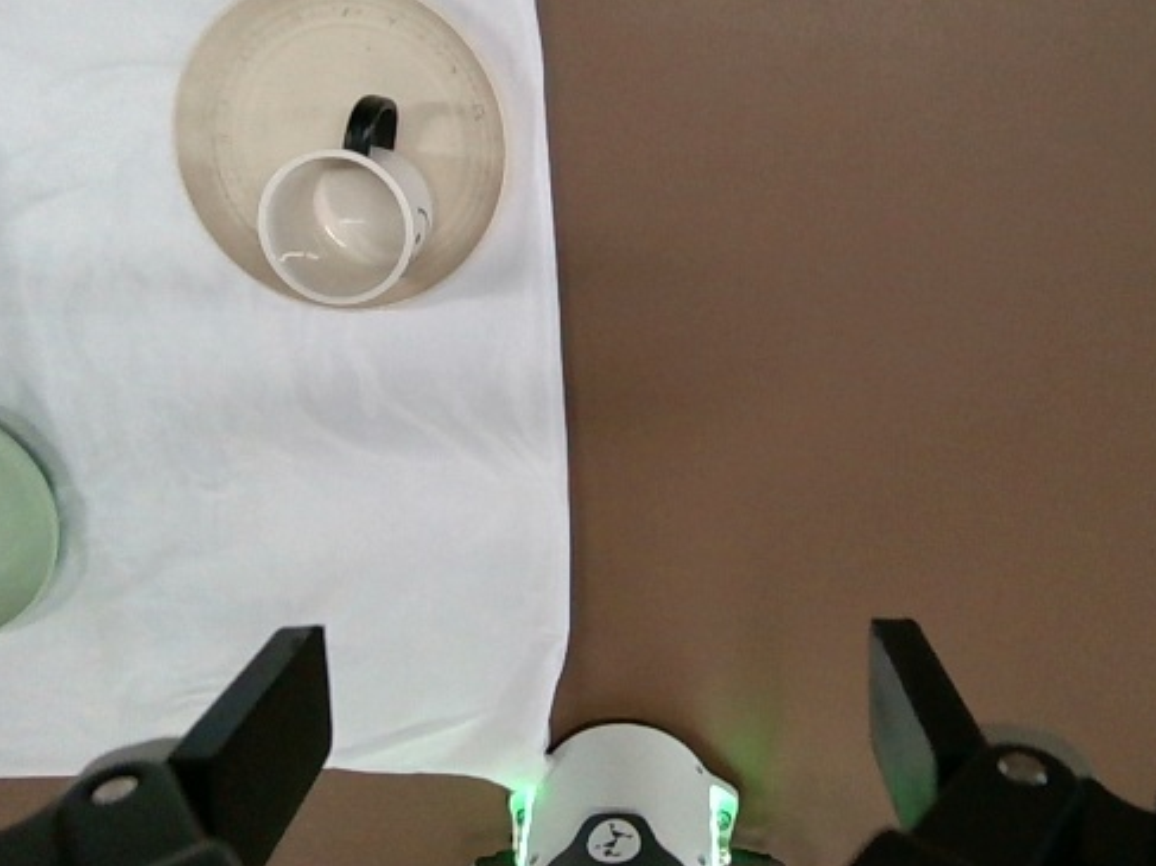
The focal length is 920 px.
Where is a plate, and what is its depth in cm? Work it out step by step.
Position in the image: (314, 41)
Endpoints: (176, 139), (504, 139)
Size in pixels = 504 − 176 = 328 px
True size ≈ 21.9 cm
Distance from the camera = focal length × true size ÷ size in pixels = 920 × 21.9 ÷ 328 = 61.4 cm
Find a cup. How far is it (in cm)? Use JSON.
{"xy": [347, 212], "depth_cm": 63.4}
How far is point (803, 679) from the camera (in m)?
0.72
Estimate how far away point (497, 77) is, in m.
0.62
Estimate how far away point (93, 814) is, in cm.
9.9
